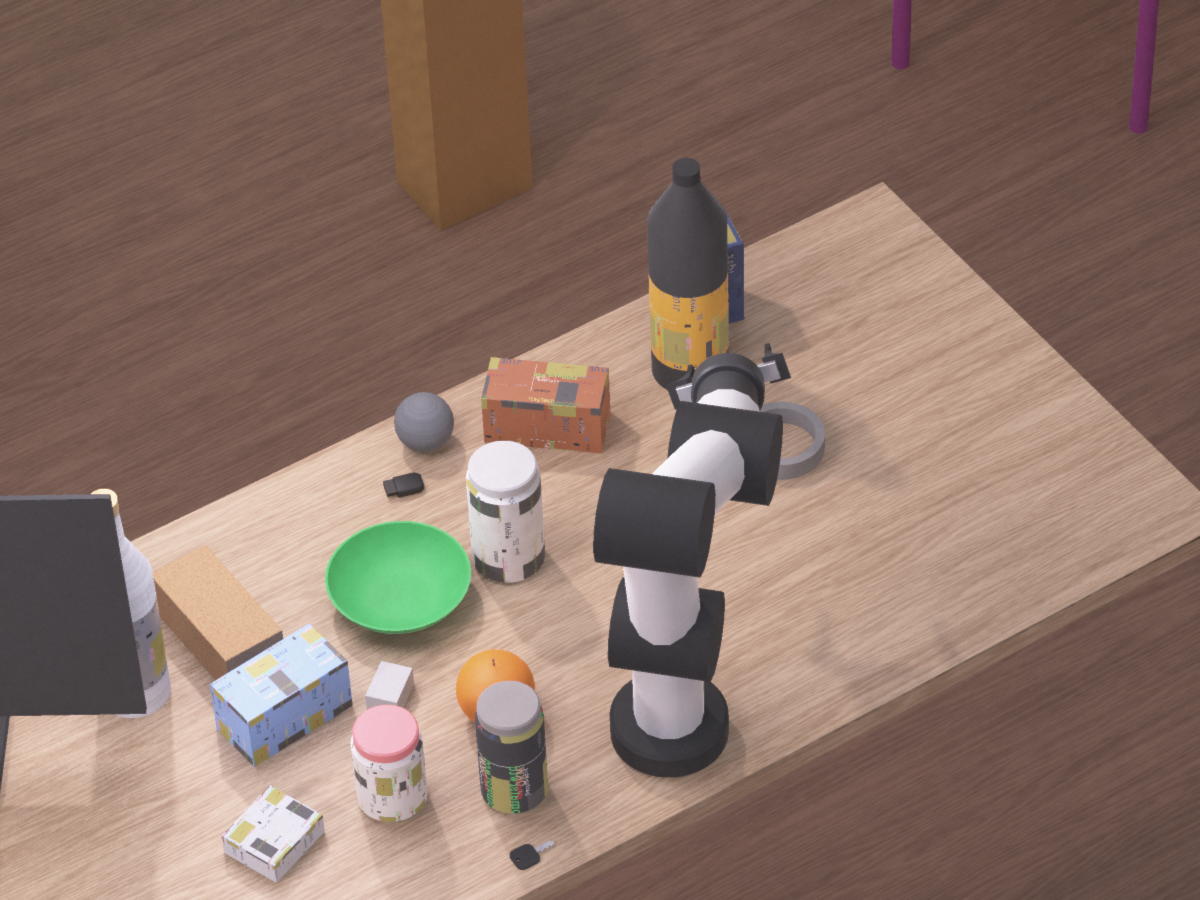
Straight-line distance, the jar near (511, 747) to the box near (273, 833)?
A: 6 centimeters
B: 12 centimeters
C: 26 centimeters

C

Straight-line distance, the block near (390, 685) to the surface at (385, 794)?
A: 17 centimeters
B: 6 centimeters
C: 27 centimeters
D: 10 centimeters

A

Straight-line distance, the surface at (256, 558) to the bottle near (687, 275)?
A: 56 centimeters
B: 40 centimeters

A

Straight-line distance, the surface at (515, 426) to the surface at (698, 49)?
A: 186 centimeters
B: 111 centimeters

A

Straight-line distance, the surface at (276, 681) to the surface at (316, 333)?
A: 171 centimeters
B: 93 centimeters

A

